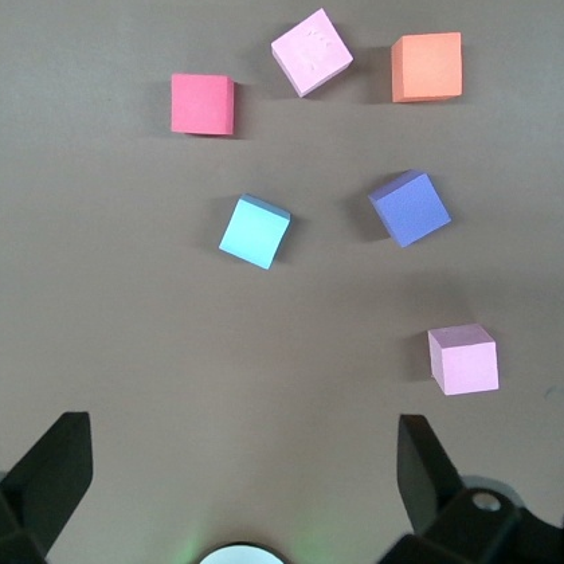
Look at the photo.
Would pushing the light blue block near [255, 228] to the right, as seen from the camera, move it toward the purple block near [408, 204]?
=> yes
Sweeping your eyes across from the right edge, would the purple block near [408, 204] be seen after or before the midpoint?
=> before
